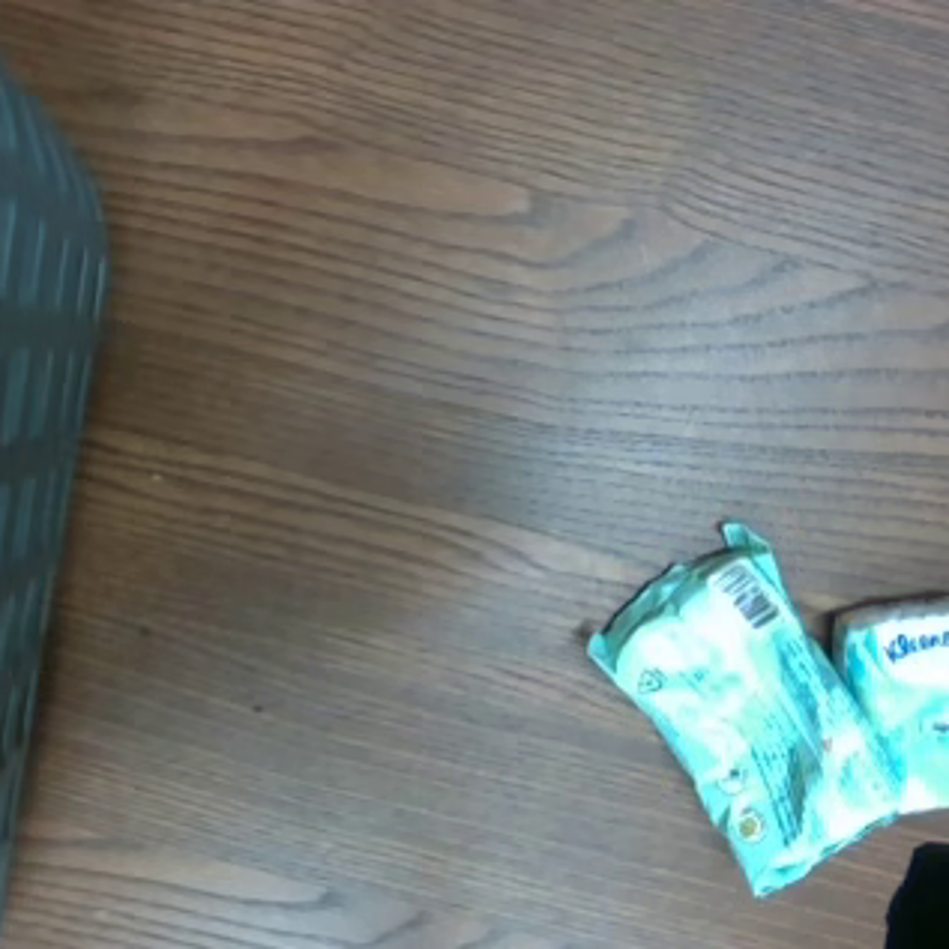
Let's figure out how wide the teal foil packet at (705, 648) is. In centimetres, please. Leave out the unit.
6.4

